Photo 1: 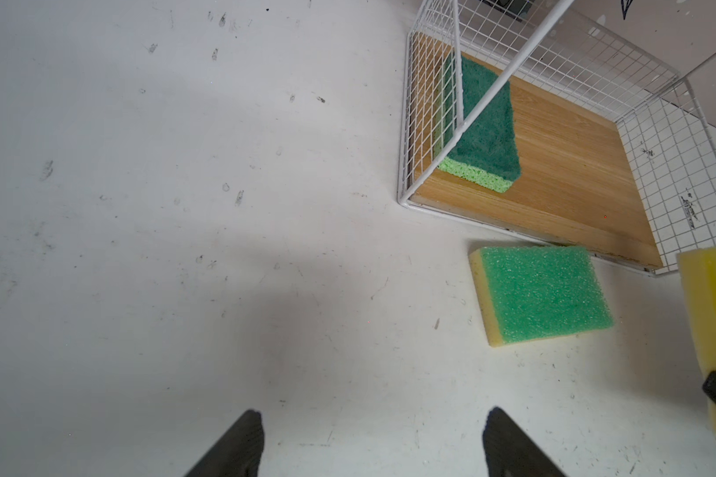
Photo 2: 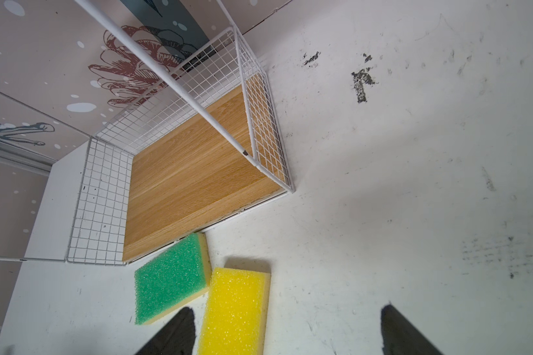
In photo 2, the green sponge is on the left.
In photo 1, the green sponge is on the right.
